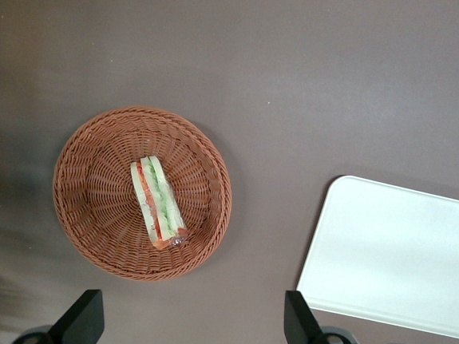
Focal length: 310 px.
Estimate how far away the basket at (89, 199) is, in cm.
50.9
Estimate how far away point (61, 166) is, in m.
0.493
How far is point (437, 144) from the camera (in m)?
0.527
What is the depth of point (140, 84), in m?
0.512
